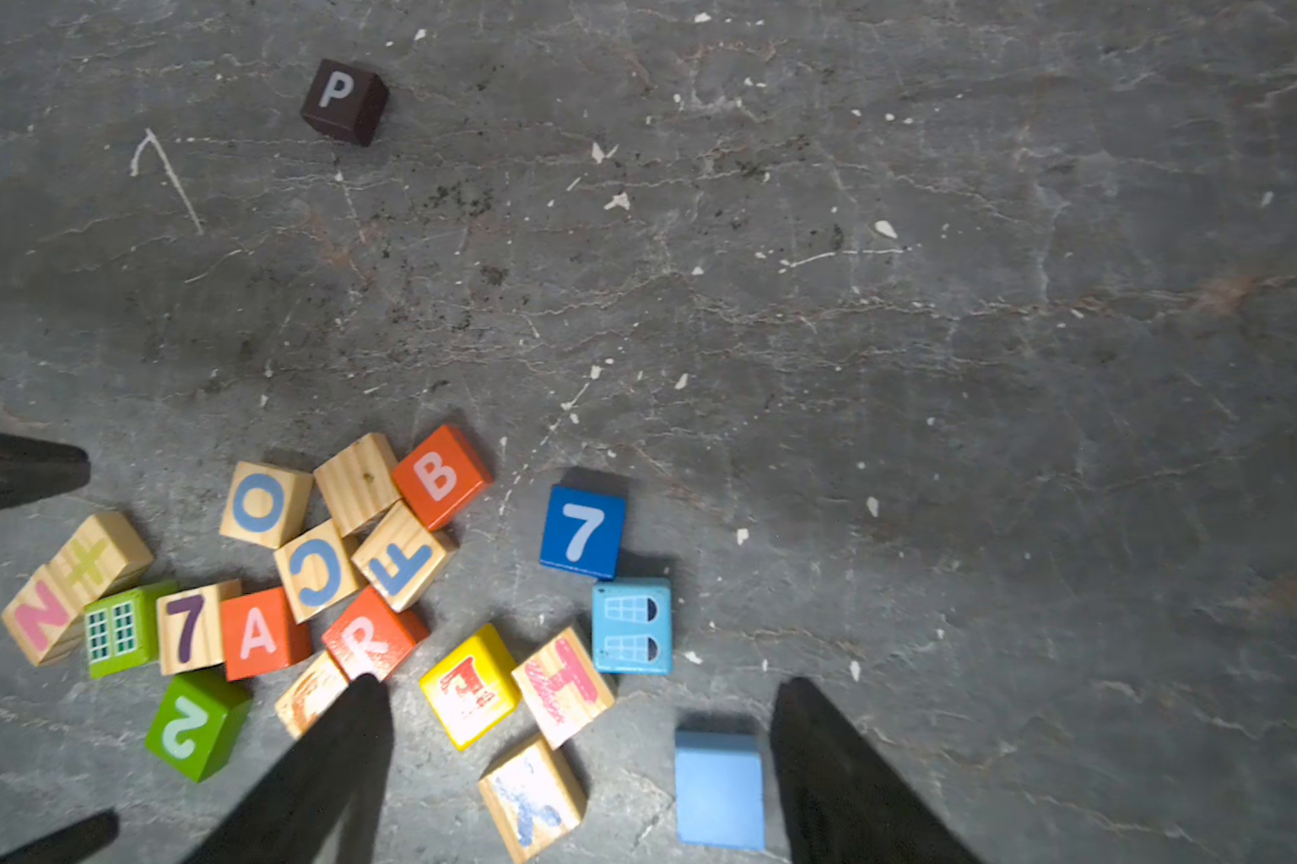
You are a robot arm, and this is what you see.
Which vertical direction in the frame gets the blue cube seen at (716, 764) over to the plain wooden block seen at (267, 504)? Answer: Up
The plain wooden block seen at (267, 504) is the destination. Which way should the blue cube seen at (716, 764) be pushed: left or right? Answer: Left
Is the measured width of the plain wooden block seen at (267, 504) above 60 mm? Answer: No
